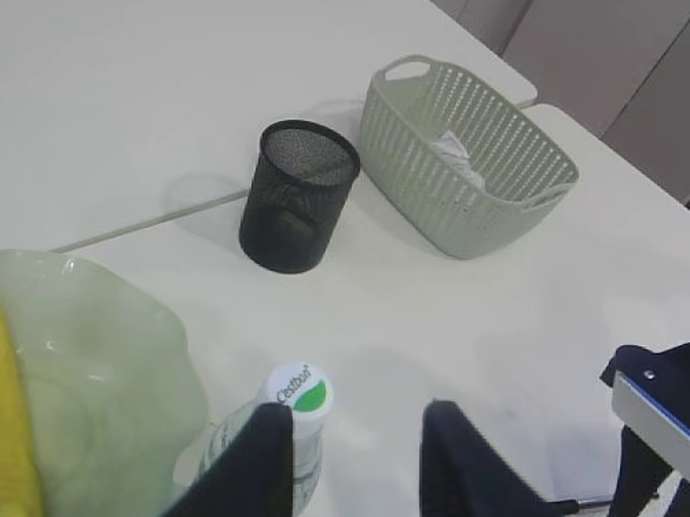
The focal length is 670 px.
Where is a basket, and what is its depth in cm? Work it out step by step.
Location: (469, 220)
Edges: (374, 74), (529, 229)
Size in pixels = √((529 − 374)² + (229 − 74)²) = 219 px
Actual size ≈ 21.7 cm
Distance = focal length × actual size / size in pixels = 670 × 21.7 / 219 = 66.4 cm
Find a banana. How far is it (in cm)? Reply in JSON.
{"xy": [2, 491], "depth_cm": 35.8}
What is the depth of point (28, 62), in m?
0.670
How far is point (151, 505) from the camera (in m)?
0.393
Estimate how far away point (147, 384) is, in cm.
44.3
